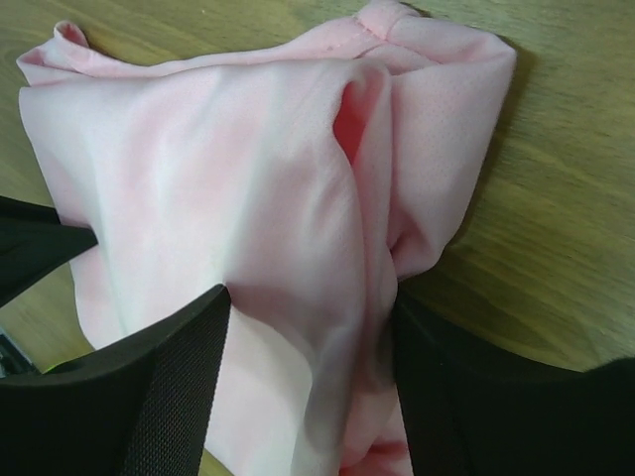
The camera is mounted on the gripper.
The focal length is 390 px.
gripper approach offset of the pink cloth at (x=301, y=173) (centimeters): 0.8
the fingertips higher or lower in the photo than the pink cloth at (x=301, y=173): lower
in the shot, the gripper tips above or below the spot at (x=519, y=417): above
